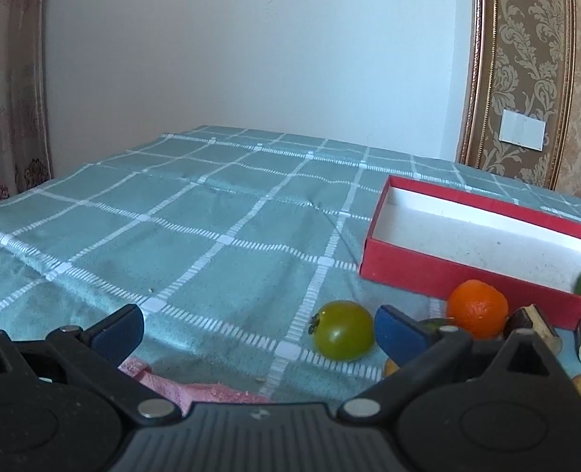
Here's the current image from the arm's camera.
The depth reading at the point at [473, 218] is 14.8in.
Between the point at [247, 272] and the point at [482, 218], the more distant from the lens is the point at [482, 218].
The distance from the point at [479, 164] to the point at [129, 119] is 38.8in.
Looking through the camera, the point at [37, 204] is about 12.6in away.
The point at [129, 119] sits 34.6in from the camera.
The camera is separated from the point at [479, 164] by 33.6in.
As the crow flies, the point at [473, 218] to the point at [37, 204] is 19.8in.
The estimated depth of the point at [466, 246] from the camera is 12.7in.
